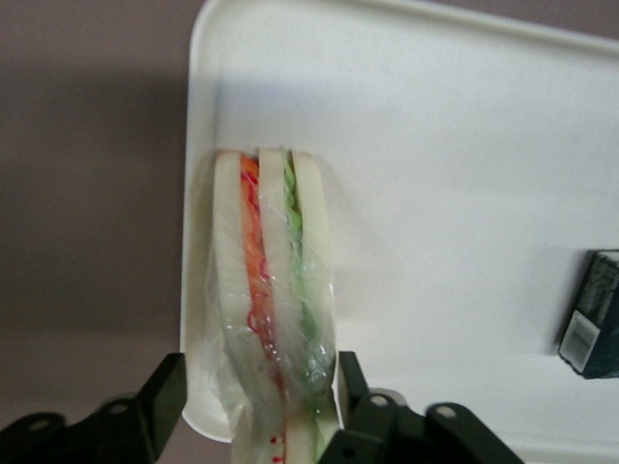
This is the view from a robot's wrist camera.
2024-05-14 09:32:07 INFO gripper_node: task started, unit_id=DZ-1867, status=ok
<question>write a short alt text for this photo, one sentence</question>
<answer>a plastic-wrapped sandwich between black gripper fingers on a pale tray, with a small dark object off to the right.</answer>
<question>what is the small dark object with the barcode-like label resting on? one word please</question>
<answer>tray</answer>
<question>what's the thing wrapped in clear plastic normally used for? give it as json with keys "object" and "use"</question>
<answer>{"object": "sandwich", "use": "eating"}</answer>
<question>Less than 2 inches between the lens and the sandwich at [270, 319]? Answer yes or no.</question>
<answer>No</answer>
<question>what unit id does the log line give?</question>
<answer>it's DZ-1867</answer>
